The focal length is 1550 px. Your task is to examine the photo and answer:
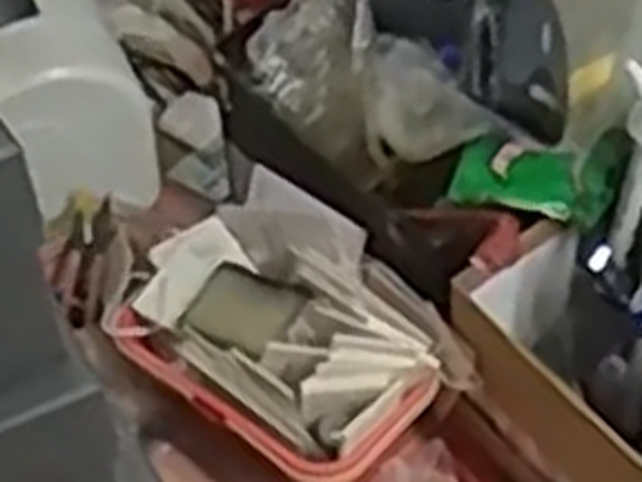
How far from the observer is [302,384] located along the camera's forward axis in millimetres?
749

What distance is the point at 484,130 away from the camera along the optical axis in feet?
2.604

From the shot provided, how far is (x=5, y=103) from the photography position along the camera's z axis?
0.839 m

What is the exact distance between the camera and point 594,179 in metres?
0.779

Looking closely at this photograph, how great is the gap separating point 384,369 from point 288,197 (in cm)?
13.7

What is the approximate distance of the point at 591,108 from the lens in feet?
2.576

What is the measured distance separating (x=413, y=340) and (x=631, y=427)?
12.1 cm

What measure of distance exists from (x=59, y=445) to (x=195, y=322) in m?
0.294

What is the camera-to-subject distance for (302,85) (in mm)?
815

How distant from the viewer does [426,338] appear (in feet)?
2.541

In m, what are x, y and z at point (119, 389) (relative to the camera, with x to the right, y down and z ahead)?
(-0.108, 0.080, 0.832)

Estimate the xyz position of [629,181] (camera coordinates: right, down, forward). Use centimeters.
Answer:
(15.1, -2.9, 75.7)

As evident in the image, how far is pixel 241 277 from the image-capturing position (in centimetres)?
81.7

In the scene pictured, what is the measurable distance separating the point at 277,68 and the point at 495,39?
0.121m

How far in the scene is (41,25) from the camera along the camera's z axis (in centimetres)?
88.0

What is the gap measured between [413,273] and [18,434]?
0.313 metres

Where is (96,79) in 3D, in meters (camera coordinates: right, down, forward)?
(-0.124, -0.089, 0.861)
